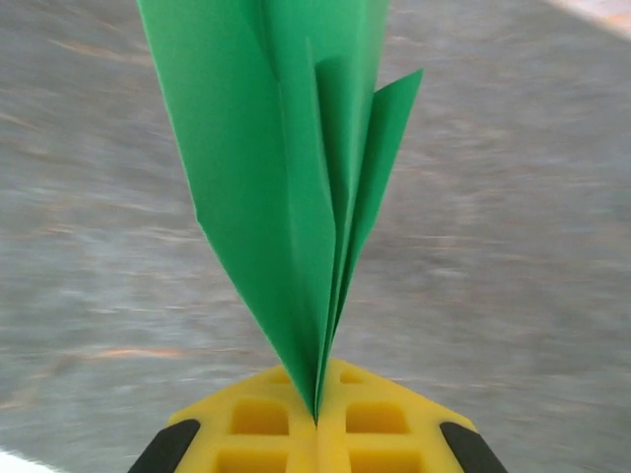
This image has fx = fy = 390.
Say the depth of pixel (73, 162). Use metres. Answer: 0.305 metres
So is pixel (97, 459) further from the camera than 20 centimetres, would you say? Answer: Yes
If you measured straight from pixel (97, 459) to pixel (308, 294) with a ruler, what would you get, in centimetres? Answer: 26.7 centimetres
